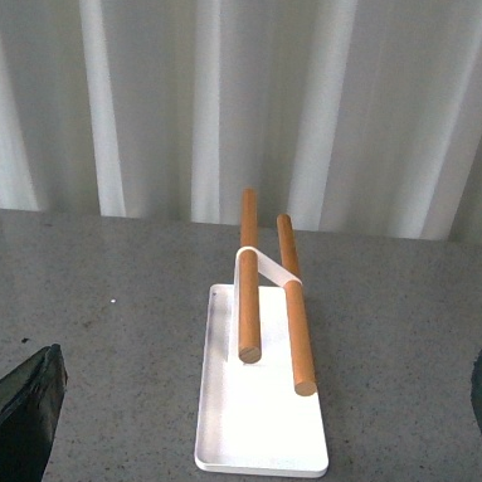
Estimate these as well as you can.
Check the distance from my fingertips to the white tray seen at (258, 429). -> approx 0.341 metres
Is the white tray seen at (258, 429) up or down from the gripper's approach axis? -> down
